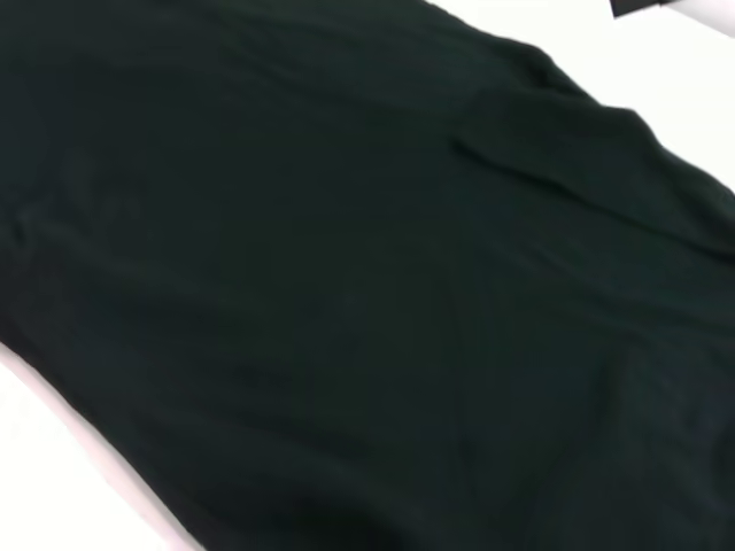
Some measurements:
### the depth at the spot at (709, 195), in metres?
0.446 m

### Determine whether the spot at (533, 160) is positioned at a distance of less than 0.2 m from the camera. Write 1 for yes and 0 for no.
0

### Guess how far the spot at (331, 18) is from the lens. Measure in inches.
21.8 in

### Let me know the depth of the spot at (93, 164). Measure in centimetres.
34.2 cm

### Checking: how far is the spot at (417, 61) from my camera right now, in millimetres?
530 mm

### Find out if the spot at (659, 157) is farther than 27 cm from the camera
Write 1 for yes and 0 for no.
1

